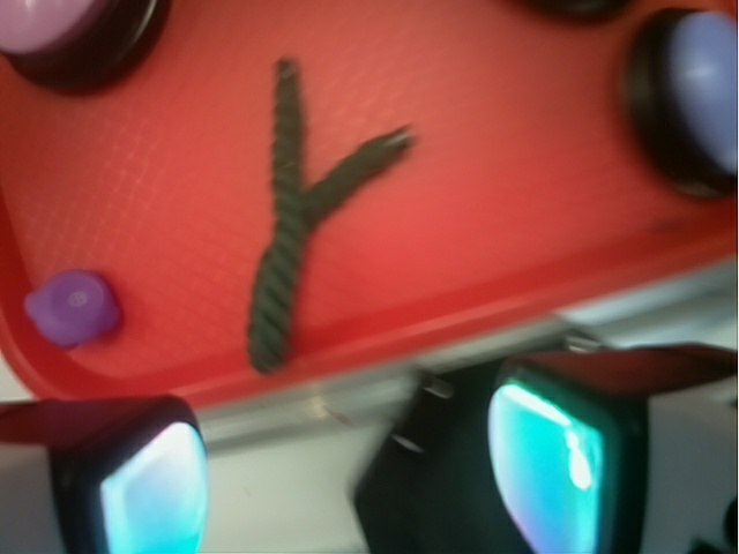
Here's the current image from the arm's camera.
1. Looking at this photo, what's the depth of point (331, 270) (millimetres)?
around 160 millimetres
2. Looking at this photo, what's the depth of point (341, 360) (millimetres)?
around 153 millimetres
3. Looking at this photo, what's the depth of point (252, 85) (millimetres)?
around 153 millimetres
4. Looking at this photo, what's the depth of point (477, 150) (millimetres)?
around 151 millimetres
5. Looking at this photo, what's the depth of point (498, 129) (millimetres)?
around 150 millimetres
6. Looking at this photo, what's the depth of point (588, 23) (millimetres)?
around 143 millimetres
